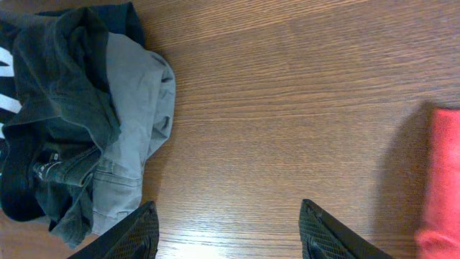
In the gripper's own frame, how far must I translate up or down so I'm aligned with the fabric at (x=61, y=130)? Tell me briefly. You'd move 1.4in down.
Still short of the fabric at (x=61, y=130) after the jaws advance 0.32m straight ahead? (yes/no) No
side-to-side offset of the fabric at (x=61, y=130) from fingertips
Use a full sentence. The side-to-side move that centers the gripper on the fabric at (x=61, y=130) is 7.0in left.
